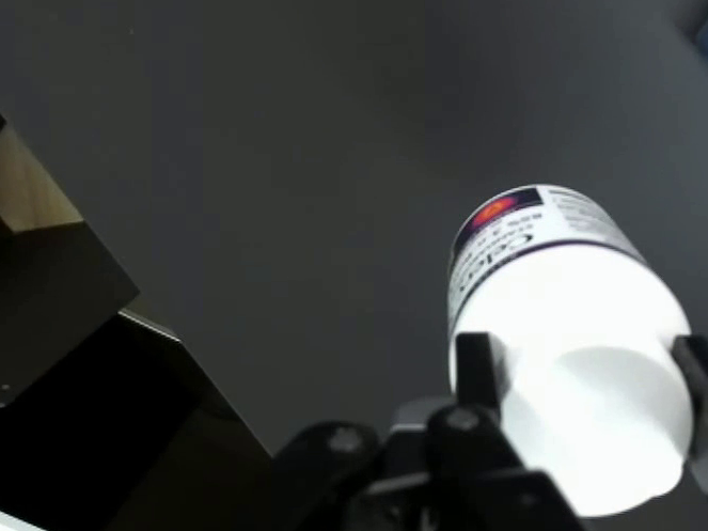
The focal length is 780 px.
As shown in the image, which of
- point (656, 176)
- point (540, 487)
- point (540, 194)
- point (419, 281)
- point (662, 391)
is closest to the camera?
point (540, 487)

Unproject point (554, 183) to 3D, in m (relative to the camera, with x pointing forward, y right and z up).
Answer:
(0.364, 0.095, 0.039)

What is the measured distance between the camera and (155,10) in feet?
1.254

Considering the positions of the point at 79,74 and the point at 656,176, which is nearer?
the point at 656,176

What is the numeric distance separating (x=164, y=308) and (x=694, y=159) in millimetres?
292

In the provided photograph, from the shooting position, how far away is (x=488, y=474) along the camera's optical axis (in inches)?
4.00

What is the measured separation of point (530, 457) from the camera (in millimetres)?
152

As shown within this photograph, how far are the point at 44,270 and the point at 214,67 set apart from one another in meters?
0.767

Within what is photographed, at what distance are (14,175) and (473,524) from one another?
134.0 cm

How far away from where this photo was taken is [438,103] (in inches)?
14.32

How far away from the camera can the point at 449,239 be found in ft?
1.284

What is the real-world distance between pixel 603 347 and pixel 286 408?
0.336 metres

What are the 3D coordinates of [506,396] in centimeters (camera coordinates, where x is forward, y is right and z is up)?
(15.1, 3.0, -2.6)

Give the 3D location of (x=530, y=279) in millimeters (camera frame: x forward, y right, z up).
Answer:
(167, 38, -3)

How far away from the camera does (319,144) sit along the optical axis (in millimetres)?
388

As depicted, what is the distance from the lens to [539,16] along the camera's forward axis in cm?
33.6

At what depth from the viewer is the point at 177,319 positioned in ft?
1.502

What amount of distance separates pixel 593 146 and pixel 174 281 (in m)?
0.236

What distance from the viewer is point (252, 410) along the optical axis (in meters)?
0.472

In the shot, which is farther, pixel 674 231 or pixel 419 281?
pixel 419 281

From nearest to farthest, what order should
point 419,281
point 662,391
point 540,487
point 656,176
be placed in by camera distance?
point 540,487
point 662,391
point 656,176
point 419,281

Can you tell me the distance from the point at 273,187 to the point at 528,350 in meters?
0.270

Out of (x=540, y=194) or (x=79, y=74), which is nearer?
(x=540, y=194)
